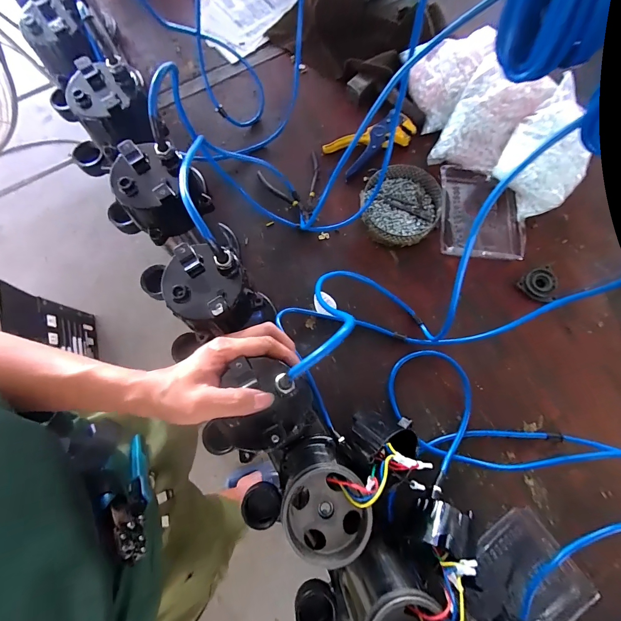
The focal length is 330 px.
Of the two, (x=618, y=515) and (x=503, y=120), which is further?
(x=503, y=120)

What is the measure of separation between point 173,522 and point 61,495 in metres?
0.249

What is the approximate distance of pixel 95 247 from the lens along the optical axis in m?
1.764

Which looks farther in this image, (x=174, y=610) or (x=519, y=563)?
(x=519, y=563)

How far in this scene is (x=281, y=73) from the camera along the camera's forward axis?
680 millimetres

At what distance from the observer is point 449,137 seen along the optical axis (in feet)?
1.995

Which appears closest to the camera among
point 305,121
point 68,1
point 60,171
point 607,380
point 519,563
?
point 68,1

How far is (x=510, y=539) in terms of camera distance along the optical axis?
1.612 feet

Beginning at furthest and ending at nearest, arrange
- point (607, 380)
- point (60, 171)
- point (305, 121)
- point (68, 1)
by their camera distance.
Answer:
point (60, 171) > point (305, 121) > point (607, 380) > point (68, 1)

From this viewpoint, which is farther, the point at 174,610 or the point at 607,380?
the point at 607,380

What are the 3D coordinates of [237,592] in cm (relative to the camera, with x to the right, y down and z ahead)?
(-27.7, 106.3, 123.0)

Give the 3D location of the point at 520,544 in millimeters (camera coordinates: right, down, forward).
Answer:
(316, 352, 492)

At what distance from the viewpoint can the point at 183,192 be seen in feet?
1.002

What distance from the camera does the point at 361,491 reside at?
1.079ft

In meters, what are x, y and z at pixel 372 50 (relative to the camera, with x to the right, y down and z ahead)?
(0.137, -0.576, 0.724)

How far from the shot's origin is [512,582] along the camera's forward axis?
469 mm

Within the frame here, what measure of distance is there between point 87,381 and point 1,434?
6.7cm

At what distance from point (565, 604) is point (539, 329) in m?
0.396

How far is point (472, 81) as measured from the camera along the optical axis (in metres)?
0.617

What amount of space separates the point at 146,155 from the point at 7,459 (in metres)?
0.316

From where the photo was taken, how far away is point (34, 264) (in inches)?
68.13

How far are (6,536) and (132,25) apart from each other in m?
0.952

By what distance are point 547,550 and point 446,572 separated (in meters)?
0.229
